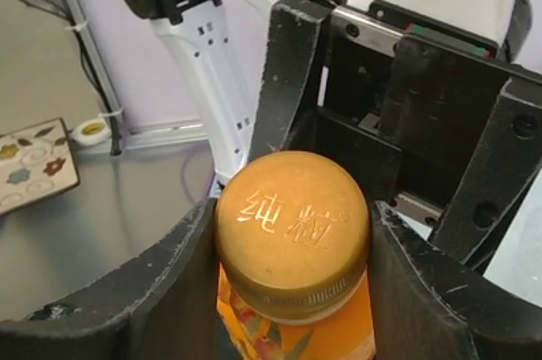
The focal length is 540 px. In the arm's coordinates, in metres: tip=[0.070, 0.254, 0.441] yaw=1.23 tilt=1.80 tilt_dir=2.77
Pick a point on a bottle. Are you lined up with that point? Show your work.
Bottle: at (291, 217)
Going straight down, the gripper lands at: (295, 209)
Gap right in the image ≈ 0.001 m
Gap up in the image ≈ -0.017 m
Image right, in the arm's axes = (cos(yaw), sin(yaw)) = (cos(1.23), sin(1.23)) = (0.334, 0.942)
Image up, in the arm's axes = (-sin(yaw), cos(yaw)) = (-0.942, 0.334)
Move = gap right × image right + gap up × image up = 0.001 × (0.334, 0.942) + (-0.017) × (-0.942, 0.334) = (0.016, -0.005) m
Target = tip + move = (0.070, 0.254) + (0.016, -0.005) = (0.086, 0.249) m
Length of the move = √(0.016² + (-0.005)²) = 0.017 m
Lined up (within 0.02 m)? 0.017 < 0.02, so yes
